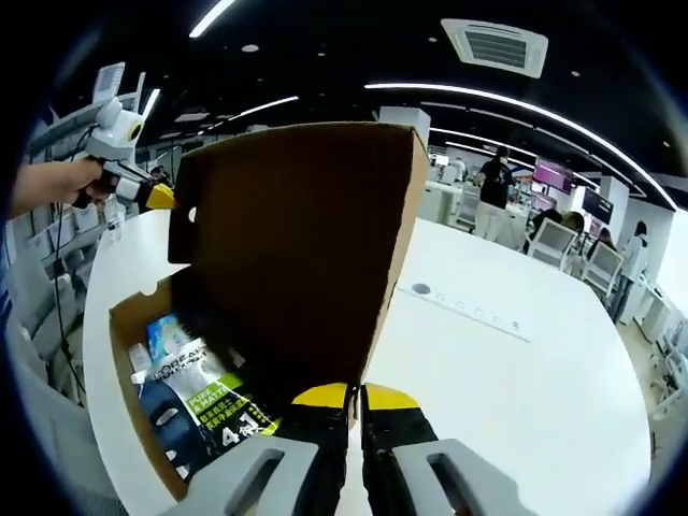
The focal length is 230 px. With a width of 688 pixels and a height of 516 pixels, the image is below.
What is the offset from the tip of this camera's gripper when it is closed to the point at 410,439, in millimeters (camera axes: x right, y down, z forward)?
(7, -4, -70)

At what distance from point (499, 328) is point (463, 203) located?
2.791 meters

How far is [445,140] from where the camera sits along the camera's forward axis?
17.511ft

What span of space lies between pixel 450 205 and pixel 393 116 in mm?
3269

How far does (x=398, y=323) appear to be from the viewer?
0.353 metres

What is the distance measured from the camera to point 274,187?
168 millimetres

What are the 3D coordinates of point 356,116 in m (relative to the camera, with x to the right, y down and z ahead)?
(0.077, -4.065, 4.770)

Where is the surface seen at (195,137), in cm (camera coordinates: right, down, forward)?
(-445.4, -392.0, 434.1)

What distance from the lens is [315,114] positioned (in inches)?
190.52

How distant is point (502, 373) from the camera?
259mm

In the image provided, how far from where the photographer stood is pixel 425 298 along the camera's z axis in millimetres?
420

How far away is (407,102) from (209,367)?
5.920 metres

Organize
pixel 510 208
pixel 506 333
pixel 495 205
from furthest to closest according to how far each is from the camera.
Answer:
pixel 510 208 → pixel 495 205 → pixel 506 333

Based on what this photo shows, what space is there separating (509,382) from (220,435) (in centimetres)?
34.6

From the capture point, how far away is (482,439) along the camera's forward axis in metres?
0.175

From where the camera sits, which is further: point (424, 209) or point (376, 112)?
point (376, 112)

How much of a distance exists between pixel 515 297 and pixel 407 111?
18.502 feet

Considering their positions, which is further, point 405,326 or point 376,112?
point 376,112

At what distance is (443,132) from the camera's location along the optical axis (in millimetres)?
5244

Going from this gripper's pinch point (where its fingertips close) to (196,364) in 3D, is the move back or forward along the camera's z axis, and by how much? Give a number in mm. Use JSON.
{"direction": "forward", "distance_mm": 37}

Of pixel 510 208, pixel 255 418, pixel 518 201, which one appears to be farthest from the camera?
pixel 518 201

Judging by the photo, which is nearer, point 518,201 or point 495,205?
point 495,205

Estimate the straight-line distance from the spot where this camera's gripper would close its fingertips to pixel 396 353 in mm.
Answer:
182

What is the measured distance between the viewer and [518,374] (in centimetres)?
25.3

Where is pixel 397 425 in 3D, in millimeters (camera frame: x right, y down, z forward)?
(15, 52, 66)

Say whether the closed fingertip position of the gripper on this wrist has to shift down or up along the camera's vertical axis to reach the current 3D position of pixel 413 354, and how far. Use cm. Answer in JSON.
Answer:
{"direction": "down", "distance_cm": 5.3}

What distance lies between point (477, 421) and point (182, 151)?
7.278m
